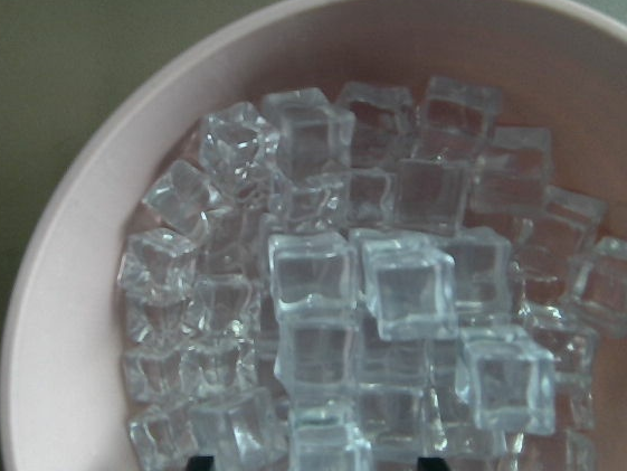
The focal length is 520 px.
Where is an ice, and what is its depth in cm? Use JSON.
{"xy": [431, 188], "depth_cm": 16.5}
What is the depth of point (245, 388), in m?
0.169
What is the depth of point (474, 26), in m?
0.132
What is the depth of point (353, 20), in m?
0.127
